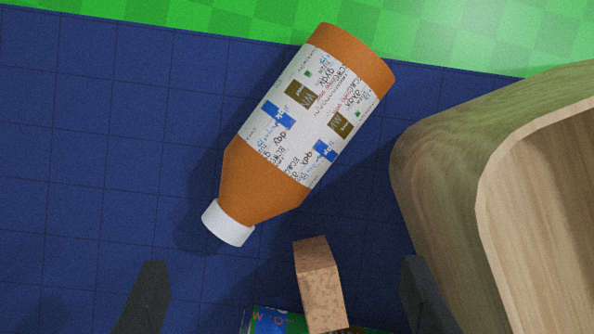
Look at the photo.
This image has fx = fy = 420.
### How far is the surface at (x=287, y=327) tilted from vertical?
24°.

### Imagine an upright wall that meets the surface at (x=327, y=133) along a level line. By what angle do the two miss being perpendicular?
26°.

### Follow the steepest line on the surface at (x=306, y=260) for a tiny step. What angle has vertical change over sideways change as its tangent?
90°.

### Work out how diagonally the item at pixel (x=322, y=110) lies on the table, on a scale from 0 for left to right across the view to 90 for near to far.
53°.

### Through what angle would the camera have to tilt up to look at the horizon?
83°.

